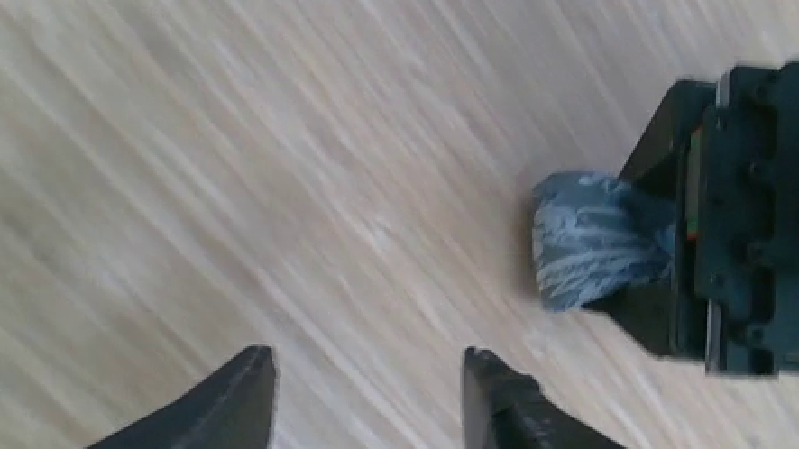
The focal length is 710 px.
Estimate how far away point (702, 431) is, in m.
0.301
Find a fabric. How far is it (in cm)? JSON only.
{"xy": [603, 233], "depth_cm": 22.2}
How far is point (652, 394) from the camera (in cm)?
28.6
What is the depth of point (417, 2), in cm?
23.1
